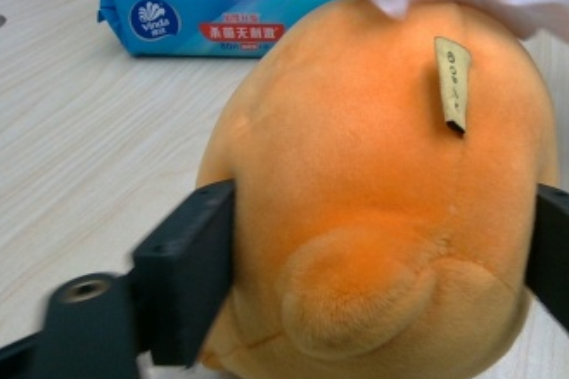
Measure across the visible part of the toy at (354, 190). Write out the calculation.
Actual size ≈ 6.5 cm
Endpoints: (237, 190), (535, 190)
Size in the image = 535 - 237 = 298 px
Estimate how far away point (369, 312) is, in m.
0.07
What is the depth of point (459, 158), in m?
0.08
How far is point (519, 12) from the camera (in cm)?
9.4
